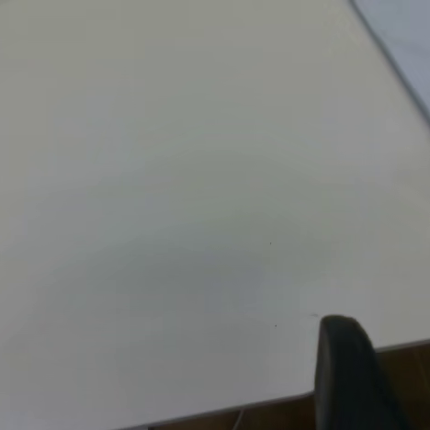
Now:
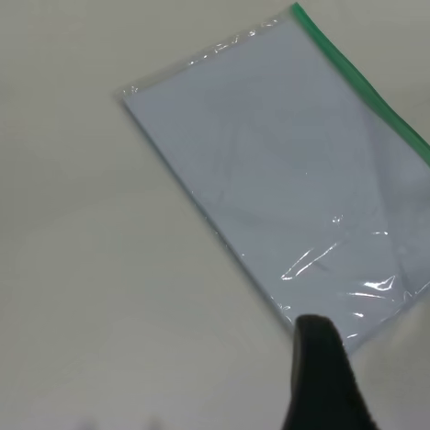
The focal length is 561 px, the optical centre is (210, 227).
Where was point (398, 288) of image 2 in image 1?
out of view
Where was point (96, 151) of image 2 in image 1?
out of view
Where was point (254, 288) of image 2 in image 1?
[414, 96]
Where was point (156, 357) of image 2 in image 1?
[319, 135]
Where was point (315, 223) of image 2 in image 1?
out of view
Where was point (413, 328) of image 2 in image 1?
out of view
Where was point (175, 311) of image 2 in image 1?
[339, 105]
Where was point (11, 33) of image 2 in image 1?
out of view
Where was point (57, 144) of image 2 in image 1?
out of view
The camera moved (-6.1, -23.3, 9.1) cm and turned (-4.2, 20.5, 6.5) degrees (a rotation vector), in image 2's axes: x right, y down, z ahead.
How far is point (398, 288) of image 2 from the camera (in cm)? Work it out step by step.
Same point in image 1: out of view, so can't triangulate
Depth ~ 50.6 cm
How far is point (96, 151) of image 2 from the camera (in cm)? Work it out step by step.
Same point in image 1: out of view, so can't triangulate
Depth ~ 50.0 cm
